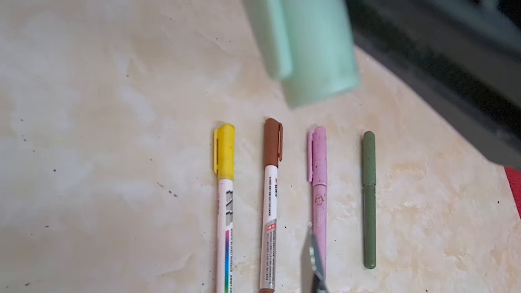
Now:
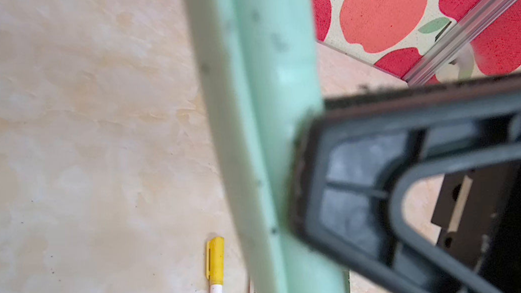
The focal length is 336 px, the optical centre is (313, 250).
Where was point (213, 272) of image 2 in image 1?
[221, 165]
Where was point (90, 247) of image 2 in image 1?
[71, 116]
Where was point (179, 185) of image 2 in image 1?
[180, 59]
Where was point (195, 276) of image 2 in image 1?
[201, 169]
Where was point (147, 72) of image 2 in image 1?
out of view
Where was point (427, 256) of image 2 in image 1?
moved
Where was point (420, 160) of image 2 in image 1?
moved
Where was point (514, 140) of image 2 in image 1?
moved
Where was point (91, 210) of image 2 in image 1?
[70, 72]
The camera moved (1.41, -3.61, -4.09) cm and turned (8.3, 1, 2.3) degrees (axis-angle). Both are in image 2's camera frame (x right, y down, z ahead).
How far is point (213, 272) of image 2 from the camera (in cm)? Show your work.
In image 1: (221, 165)
Lens distortion: small, but non-square pixels can throw off triangulation
Depth by eye ≈ 28.7 cm
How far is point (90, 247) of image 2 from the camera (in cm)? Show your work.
In image 1: (71, 116)
Lens distortion: small, but non-square pixels can throw off triangulation
Depth by eye ≈ 24.2 cm
